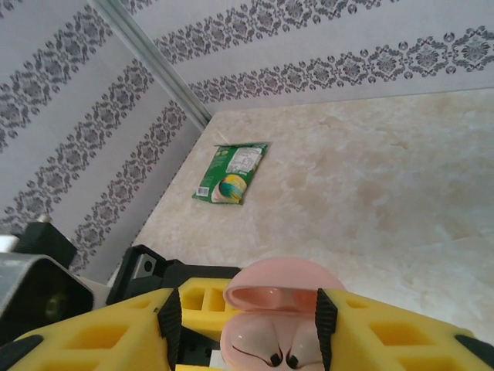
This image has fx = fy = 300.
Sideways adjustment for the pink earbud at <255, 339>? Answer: right by 0.2 cm
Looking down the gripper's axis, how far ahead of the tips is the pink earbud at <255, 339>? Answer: 0.6 cm
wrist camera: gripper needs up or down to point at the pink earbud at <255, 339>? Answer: down
